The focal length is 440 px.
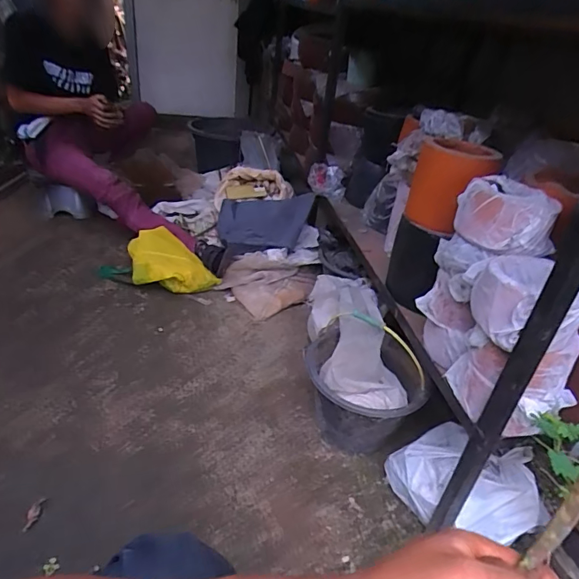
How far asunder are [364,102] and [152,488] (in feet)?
4.372

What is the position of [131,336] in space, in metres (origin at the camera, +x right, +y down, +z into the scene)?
(-0.472, 0.142, 1.329)

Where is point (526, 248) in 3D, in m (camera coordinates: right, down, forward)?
(0.384, -0.067, 0.720)

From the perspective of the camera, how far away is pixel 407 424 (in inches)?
41.11

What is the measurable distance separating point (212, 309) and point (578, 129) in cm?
110.4

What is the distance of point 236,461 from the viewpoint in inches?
39.57

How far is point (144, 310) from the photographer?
1436 millimetres

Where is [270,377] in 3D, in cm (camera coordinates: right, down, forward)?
(-5.2, 24.8, 125.2)

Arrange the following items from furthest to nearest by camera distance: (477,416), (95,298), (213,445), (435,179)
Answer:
1. (95,298)
2. (213,445)
3. (435,179)
4. (477,416)

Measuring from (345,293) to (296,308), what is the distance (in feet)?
1.503

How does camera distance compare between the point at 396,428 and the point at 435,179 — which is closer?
the point at 435,179

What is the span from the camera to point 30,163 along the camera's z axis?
2047 mm

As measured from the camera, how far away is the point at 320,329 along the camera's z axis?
1139 mm

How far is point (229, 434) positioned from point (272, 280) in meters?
0.609

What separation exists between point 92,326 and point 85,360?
0.178 m

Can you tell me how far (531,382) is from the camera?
0.676 metres

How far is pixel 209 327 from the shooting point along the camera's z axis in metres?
1.403

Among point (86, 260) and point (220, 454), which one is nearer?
point (220, 454)

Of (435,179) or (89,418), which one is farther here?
(89,418)

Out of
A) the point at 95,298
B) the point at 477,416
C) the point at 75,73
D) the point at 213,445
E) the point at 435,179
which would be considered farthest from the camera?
the point at 75,73

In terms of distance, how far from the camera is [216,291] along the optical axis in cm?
156.1

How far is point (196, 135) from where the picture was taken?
2.704m

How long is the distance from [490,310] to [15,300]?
1461 mm
